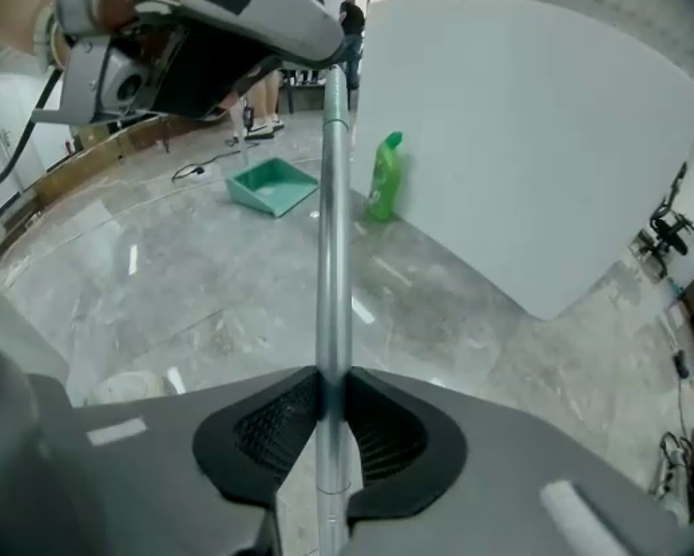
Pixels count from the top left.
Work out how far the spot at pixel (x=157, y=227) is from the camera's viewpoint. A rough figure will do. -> 48 cm
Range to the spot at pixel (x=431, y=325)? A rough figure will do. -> 36 cm
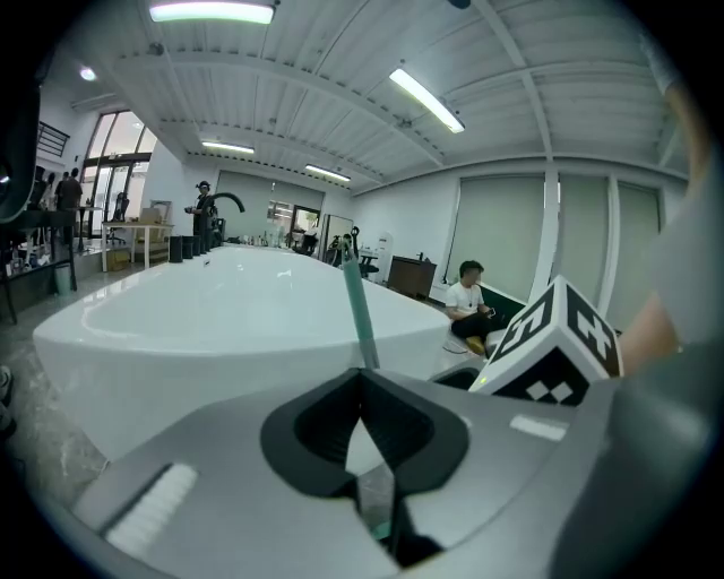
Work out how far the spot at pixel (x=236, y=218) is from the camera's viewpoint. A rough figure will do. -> 401 cm
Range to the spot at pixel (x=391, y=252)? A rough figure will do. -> 404 cm
